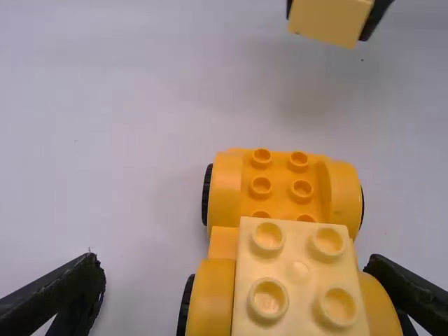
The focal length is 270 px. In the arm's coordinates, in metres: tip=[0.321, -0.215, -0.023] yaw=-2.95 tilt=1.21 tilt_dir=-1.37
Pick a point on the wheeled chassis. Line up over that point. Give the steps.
Wheeled chassis: pixel (280, 185)
Going straight down, the gripper lands at: (231, 269)
Error right in the picture ≈ 0.020 m
Error up in the picture ≈ 0.031 m
Picture right, in the arm's axes = (cos(yaw), sin(yaw)) = (cos(-2.95), sin(-2.95)) = (-0.982, -0.190)
Picture up, in the arm's axes = (-sin(yaw), cos(yaw)) = (0.190, -0.982)
Move = error right × picture right + error up × picture up = 0.020 × (-0.982, -0.190) + 0.031 × (0.190, -0.982) = (-0.014, -0.034) m
New position = tip + move = (0.321, -0.215) + (-0.014, -0.034) = (0.307, -0.249) m
Length of the move = √((-0.014)² + (-0.034)²) = 0.037 m
Lined up before the move (within 0.02 m)? 0.037 ≥ 0.02, so no
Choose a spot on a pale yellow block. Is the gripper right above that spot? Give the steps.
Pale yellow block: pixel (297, 273)
Going straight down, the gripper lands at: (231, 269)
Error right in the picture ≈ 0.017 m
Error up in the picture ≈ -0.010 m
Picture right, in the arm's axes = (cos(yaw), sin(yaw)) = (cos(-2.95), sin(-2.95)) = (-0.982, -0.190)
Picture up, in the arm's axes = (-sin(yaw), cos(yaw)) = (0.190, -0.982)
Move = error right × picture right + error up × picture up = 0.017 × (-0.982, -0.190) + (-0.010) × (0.190, -0.982) = (-0.019, 0.007) m
New position = tip + move = (0.321, -0.215) + (-0.019, 0.007) = (0.302, -0.208) m
Length of the move = √((-0.019)² + 0.007²) = 0.02025 m
Lined up (within 0.02 m)? 0.02025 ≥ 0.02, so no
